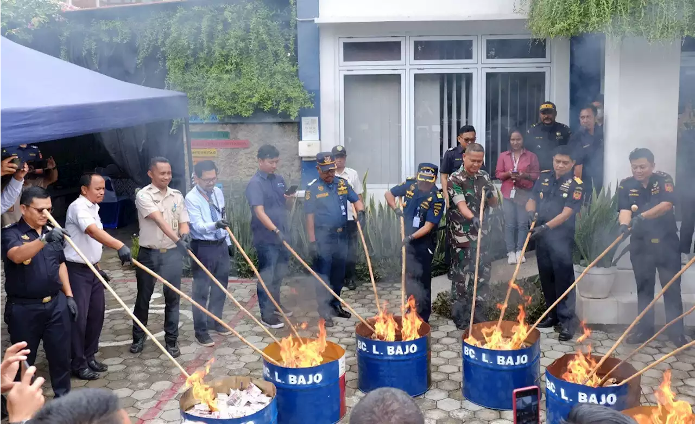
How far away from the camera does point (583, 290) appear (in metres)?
6.86

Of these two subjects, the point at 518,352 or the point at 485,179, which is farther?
the point at 485,179

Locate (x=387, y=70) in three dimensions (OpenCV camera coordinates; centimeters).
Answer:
(61, -215, 1010)

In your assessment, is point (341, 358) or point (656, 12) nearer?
point (341, 358)

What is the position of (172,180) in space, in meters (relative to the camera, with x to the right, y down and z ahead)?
(-2.52, -0.46, 9.59)

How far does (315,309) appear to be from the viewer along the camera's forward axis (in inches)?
305

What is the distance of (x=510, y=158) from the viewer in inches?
326

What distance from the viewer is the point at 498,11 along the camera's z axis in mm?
9609

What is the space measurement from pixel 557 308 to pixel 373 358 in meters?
2.50

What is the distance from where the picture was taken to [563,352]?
20.5 ft

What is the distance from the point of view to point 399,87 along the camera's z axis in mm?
10258

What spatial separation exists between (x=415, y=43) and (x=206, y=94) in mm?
3238

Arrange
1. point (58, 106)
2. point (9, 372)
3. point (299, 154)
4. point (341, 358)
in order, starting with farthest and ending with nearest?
point (299, 154), point (58, 106), point (341, 358), point (9, 372)

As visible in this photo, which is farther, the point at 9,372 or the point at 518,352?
the point at 518,352

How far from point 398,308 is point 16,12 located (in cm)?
831

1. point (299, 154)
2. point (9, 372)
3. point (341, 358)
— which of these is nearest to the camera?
point (9, 372)

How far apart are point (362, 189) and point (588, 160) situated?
2.96 m

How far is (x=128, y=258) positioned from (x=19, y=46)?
3.33 m

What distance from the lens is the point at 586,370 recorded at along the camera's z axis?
4.83 meters

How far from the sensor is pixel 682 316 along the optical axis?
4879 millimetres

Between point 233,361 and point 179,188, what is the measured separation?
3.93 metres

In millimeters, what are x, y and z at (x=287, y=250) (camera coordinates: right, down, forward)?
(-659, 427, 7309)

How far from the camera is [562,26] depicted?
726cm
